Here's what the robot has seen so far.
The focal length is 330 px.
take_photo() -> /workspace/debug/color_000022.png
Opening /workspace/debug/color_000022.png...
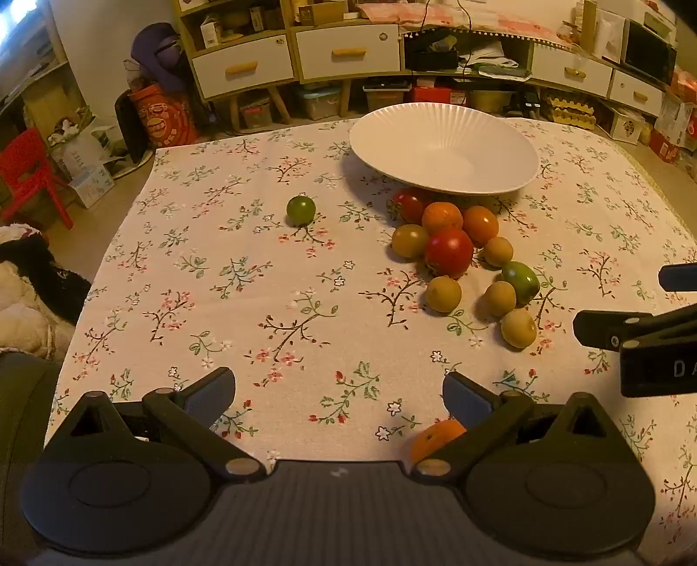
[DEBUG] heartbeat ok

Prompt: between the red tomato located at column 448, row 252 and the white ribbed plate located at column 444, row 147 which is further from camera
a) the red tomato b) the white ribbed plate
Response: b

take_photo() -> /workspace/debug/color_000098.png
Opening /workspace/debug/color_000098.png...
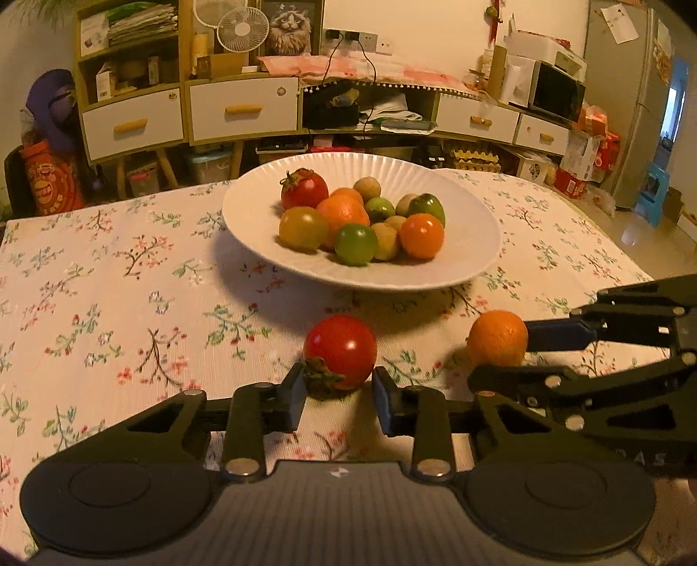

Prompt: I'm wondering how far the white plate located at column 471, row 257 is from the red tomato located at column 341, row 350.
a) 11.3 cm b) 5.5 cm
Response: a

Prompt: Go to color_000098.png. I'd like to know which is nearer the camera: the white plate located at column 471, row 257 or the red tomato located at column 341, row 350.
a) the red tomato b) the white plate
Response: a

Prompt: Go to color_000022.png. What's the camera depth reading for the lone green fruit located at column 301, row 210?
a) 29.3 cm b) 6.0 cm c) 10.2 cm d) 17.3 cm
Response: a

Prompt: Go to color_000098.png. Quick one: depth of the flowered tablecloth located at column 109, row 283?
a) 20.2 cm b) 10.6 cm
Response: a

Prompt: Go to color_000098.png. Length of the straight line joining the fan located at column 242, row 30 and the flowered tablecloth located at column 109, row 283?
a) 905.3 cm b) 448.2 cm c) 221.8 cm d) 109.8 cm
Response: d

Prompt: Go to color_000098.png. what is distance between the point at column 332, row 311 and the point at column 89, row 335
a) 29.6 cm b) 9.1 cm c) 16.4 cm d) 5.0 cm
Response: c

